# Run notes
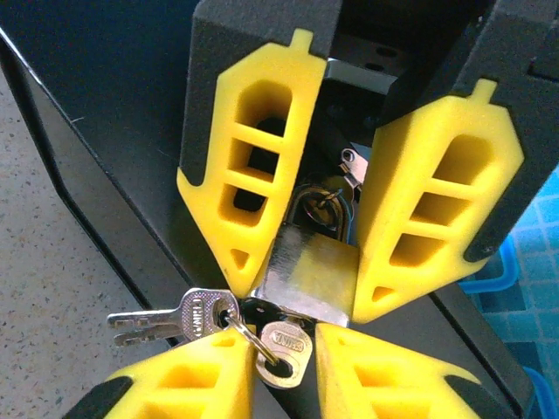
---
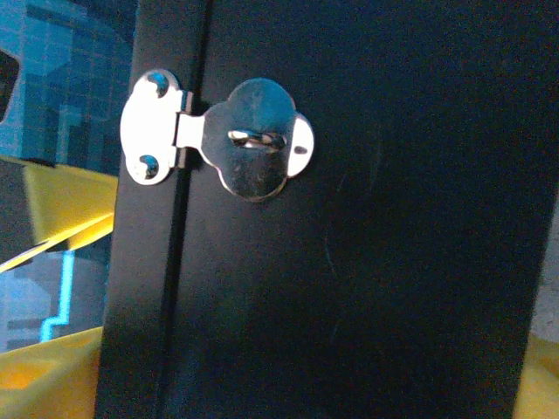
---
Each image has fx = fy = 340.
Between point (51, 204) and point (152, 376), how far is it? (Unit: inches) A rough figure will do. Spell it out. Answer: five inches
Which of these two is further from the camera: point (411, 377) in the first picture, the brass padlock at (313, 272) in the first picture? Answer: the brass padlock at (313, 272) in the first picture
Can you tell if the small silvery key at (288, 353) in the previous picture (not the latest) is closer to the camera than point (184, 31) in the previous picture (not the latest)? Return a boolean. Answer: true
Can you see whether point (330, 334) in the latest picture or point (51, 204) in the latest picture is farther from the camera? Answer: point (51, 204) in the latest picture
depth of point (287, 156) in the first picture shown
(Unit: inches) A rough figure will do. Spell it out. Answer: three inches
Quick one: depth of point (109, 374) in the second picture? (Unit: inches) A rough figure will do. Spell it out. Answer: three inches
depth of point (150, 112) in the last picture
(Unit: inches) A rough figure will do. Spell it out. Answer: three inches
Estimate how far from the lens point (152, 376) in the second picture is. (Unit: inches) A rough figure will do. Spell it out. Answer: three inches
